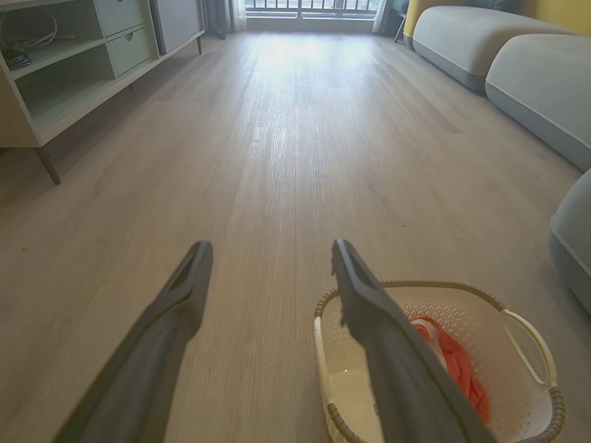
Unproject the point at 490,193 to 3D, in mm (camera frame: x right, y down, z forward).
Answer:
(629, -91, 989)

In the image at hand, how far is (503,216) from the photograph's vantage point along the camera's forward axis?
2.956 ft

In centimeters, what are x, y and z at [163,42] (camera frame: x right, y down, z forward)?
(-72.7, -98.9, 157.2)

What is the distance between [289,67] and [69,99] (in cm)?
150.2

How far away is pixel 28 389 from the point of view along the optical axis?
19.55 inches

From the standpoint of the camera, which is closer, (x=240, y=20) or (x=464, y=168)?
(x=464, y=168)

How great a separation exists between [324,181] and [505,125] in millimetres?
1009

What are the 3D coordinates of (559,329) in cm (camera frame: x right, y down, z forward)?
(53.6, 22.0, 62.3)

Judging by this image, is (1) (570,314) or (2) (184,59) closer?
(1) (570,314)

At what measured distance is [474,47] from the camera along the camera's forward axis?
1.66 meters

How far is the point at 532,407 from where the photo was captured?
398 millimetres

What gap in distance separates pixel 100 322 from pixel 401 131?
50.60 inches

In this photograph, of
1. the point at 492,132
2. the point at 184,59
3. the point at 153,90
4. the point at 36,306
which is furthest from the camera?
the point at 184,59

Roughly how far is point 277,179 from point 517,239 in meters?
0.71

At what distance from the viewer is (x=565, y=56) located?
113.2cm

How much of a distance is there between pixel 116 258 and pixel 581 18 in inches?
98.01

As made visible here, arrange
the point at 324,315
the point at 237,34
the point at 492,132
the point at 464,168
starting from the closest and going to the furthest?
the point at 324,315, the point at 464,168, the point at 492,132, the point at 237,34

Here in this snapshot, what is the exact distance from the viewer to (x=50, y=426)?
458 mm

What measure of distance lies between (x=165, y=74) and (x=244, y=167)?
137.9 centimetres

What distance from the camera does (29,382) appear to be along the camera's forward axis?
1.663ft

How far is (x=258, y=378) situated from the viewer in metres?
0.53

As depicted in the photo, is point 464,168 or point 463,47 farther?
point 463,47

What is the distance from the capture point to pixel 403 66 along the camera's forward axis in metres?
2.22
